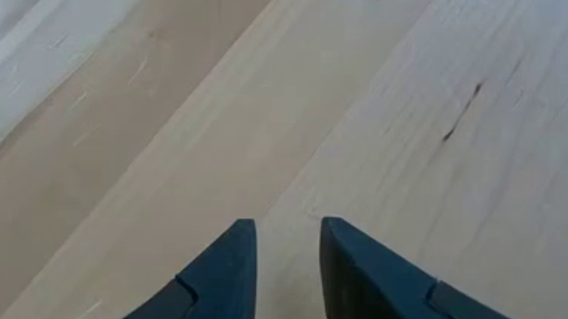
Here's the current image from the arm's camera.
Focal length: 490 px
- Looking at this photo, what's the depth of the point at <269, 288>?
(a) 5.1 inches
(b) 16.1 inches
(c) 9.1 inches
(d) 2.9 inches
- (a) 5.1 inches
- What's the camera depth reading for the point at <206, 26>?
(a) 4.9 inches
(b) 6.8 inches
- (b) 6.8 inches
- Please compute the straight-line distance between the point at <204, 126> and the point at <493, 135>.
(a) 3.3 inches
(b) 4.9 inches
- (a) 3.3 inches
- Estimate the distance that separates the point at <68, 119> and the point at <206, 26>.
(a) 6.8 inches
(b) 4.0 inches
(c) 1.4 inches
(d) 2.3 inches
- (d) 2.3 inches
